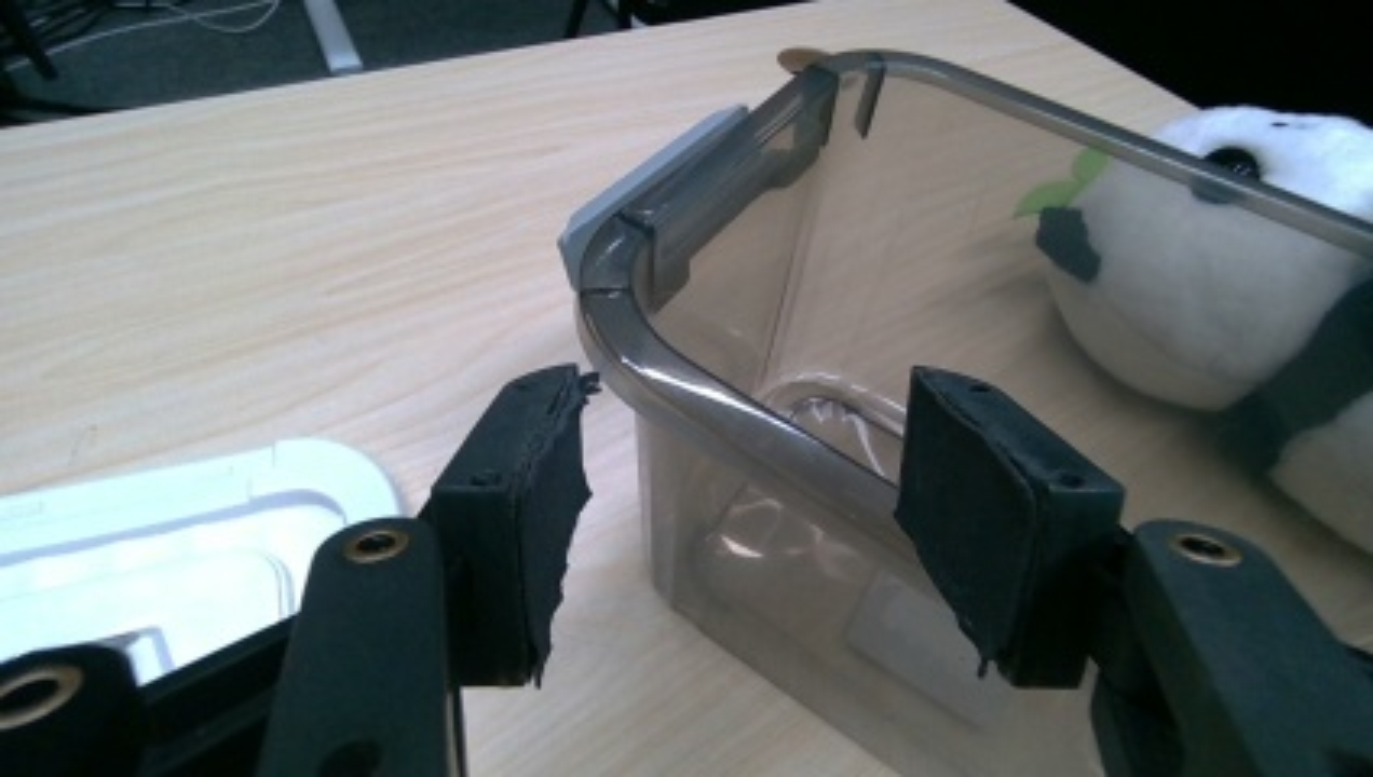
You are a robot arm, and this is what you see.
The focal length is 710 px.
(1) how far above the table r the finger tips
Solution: The drop is 13 cm.
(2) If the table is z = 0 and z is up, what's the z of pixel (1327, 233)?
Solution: Its height is 11 cm.
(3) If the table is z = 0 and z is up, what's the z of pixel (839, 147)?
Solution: It's 10 cm up.
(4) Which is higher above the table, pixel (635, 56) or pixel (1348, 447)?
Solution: It's pixel (1348, 447).
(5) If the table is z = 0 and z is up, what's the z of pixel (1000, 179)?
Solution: It's 10 cm up.
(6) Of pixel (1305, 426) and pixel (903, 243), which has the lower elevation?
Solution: It's pixel (1305, 426).
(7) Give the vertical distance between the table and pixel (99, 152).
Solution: It's 0 cm up.
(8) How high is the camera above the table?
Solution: It's 22 cm up.
